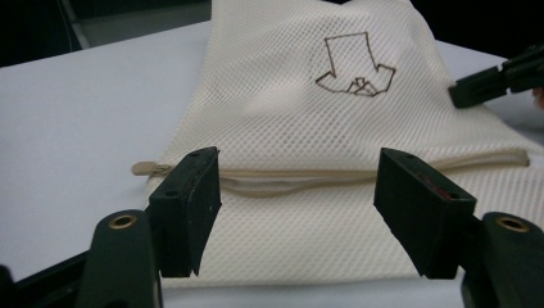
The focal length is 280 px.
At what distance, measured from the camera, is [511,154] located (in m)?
0.199

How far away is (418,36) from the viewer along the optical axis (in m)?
0.269

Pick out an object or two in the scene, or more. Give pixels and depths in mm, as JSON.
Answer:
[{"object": "zipper", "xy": [334, 176], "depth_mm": 191}]

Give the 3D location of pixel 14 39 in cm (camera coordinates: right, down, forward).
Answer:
(-132.8, -59.5, 143.0)

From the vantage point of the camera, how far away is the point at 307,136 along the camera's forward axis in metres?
0.189

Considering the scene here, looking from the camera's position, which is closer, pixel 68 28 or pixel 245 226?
pixel 245 226

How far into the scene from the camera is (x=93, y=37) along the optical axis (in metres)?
1.345

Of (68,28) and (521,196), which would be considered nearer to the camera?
(521,196)

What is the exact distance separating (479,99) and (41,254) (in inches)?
13.71

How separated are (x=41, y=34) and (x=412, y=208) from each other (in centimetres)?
196.8

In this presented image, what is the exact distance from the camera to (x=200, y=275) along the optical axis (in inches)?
6.15

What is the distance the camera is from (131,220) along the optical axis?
0.068 meters

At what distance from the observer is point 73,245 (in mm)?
172

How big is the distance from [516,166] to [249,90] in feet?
0.679

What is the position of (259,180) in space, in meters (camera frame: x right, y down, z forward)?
(-0.008, 0.018, 0.190)

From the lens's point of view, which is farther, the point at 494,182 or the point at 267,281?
the point at 494,182

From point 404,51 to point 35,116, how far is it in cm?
35.6

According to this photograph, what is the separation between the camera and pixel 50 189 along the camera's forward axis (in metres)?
0.204
